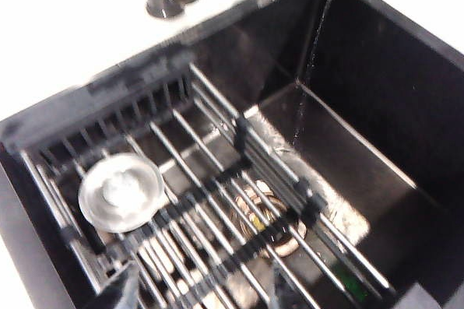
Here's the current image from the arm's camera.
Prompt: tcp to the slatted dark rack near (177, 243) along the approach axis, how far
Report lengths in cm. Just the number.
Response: 20.1

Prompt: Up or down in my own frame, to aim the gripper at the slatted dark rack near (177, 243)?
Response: down

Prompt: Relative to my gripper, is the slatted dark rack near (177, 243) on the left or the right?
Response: left

